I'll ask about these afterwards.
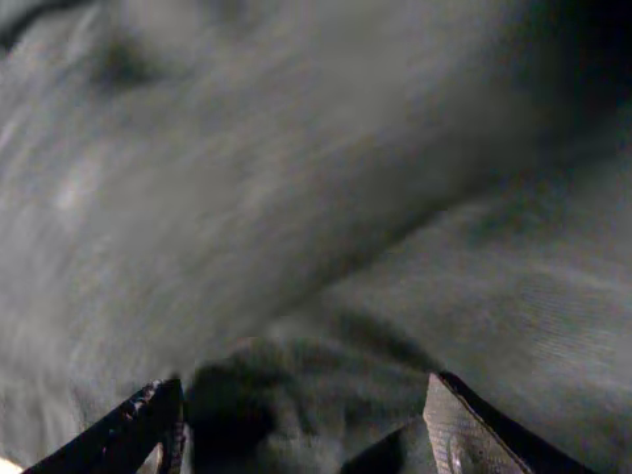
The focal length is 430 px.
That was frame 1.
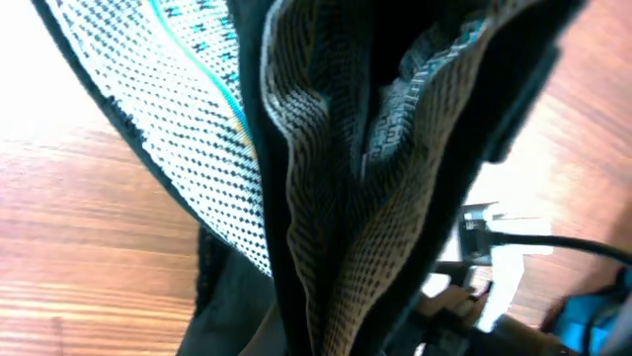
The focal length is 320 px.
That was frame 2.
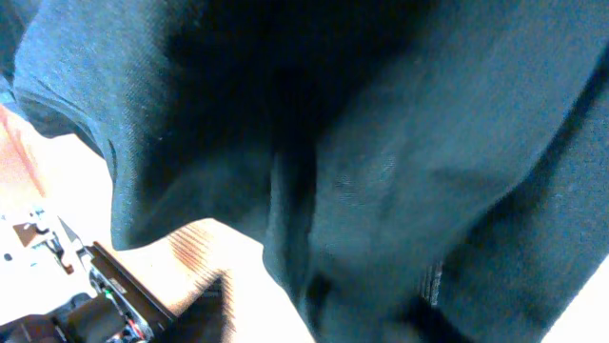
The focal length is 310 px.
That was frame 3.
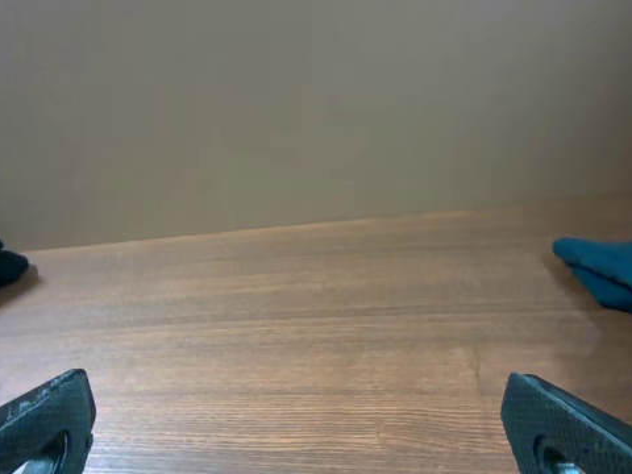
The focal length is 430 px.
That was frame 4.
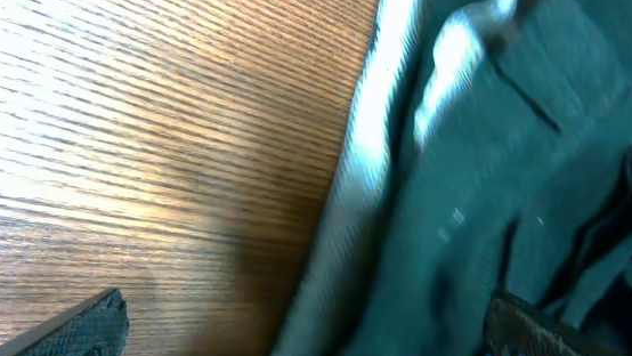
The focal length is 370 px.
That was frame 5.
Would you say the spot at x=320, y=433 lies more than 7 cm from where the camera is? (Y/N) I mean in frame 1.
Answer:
Y
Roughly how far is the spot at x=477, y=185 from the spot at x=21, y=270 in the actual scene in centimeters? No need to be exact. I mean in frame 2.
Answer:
39
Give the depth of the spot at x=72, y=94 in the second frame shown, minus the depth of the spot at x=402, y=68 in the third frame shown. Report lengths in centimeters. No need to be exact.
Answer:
11
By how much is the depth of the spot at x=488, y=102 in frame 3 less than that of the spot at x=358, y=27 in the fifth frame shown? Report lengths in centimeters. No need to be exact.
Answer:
6
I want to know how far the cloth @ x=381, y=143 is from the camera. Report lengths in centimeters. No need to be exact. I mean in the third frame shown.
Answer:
9
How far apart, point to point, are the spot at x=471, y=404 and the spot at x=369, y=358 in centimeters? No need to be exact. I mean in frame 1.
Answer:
4
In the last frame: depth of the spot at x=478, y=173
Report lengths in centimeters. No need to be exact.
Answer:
17
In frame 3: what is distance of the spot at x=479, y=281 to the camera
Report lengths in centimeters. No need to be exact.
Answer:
9
